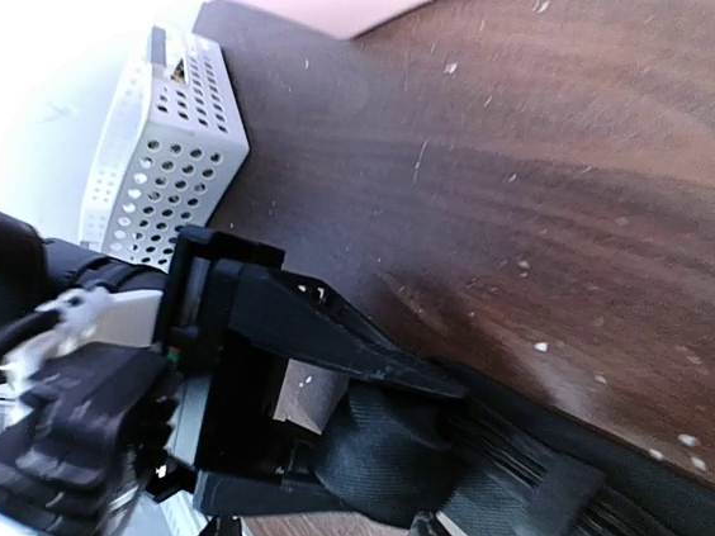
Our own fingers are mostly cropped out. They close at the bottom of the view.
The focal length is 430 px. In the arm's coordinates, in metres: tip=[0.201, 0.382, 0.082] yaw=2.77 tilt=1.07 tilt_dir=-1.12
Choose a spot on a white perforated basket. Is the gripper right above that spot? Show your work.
White perforated basket: pixel (173, 148)
Spot straight below the gripper: (322, 531)
Gap right in the image: about -0.164 m
Gap up in the image: about 0.193 m
Image right, in the arm's axes = (cos(yaw), sin(yaw)) = (cos(2.77), sin(2.77)) = (-0.932, 0.363)
Image up, in the arm's axes = (-sin(yaw), cos(yaw)) = (-0.363, -0.932)
Move = gap right * image right + gap up * image up = -0.164 * (-0.932, 0.363) + 0.193 * (-0.363, -0.932) = (0.083, -0.239) m
Goal = tip + move = (0.201, 0.382) + (0.083, -0.239) = (0.284, 0.143) m
Distance to move = sqrt(0.083^2 + (-0.239)^2) = 0.253 m
Lined up (within 0.02 m)? 0.253 >= 0.02, so no
